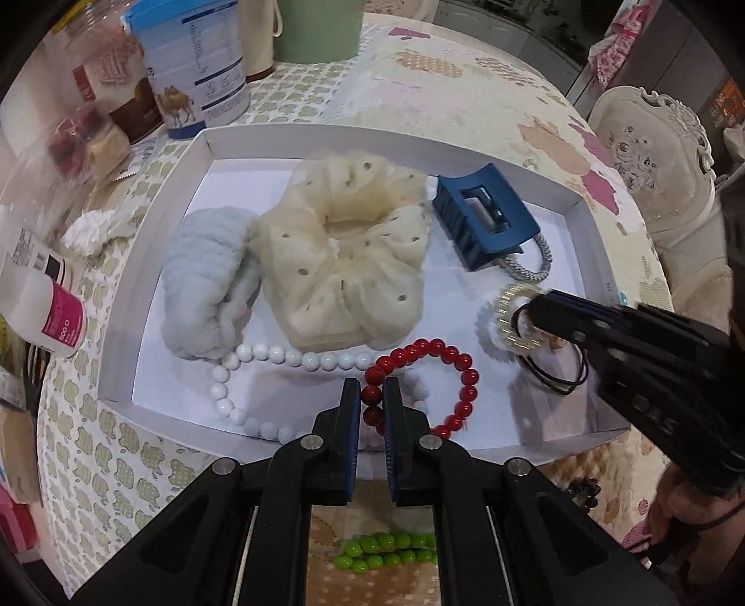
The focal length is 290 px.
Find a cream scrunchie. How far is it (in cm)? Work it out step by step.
Position in the image: (340, 249)
Edge pixels: (256, 255), (426, 246)
Size in pixels = √((426 - 256)² + (255 - 246)²) = 170 px
Real size ≈ 8.5 cm
Distance = focal length × real size / size in pixels = 290 × 8.5 / 170 = 14.5 cm
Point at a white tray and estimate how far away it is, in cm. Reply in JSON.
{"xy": [236, 165], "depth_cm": 19.0}
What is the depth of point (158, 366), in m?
0.134
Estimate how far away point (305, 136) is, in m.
0.181
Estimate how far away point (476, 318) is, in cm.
17.0
